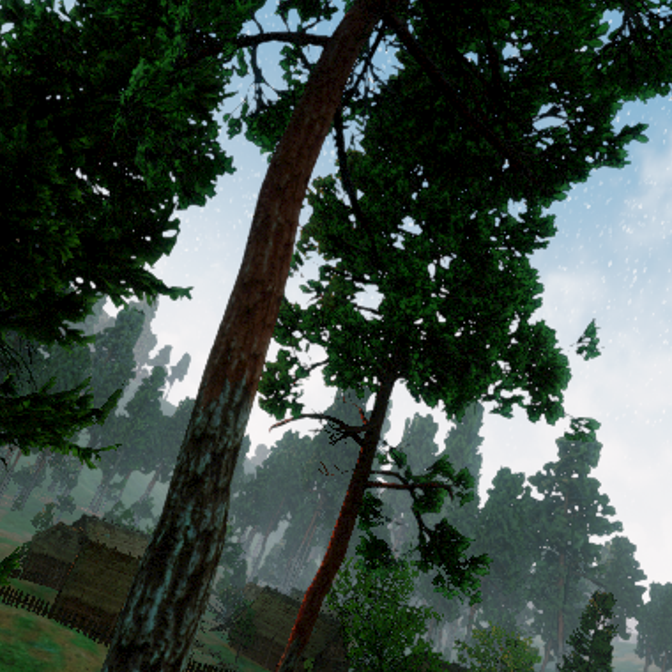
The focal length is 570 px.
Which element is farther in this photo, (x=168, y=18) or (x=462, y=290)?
(x=462, y=290)

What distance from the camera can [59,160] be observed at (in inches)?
508

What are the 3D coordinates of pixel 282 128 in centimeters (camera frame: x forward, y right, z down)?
(1367, -138, -508)

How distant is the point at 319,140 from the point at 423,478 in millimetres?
11594

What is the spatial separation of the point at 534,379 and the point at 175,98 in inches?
498

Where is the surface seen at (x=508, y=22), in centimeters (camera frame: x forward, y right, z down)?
(1623, 462, -867)

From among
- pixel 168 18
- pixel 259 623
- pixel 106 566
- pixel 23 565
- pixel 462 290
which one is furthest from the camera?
pixel 259 623

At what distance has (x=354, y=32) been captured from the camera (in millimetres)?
11578

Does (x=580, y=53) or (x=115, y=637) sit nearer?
(x=115, y=637)

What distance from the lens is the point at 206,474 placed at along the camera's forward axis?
7.06 meters

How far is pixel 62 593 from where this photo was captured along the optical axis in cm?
5244

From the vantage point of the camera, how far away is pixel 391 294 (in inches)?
651

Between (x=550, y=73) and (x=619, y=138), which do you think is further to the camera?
(x=619, y=138)

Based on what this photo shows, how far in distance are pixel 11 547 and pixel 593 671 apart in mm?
79299

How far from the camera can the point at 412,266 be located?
16.0 metres

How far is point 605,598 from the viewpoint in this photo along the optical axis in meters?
82.4

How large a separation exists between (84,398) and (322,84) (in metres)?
13.2

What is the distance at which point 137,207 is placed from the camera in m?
12.8

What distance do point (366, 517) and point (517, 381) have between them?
7104mm

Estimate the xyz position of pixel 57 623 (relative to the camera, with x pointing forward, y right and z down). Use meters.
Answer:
(41.81, -21.78, 22.32)

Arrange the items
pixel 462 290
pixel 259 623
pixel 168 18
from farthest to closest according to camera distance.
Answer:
pixel 259 623 → pixel 462 290 → pixel 168 18

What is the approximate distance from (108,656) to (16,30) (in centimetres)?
1750

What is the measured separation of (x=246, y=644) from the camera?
67365 mm
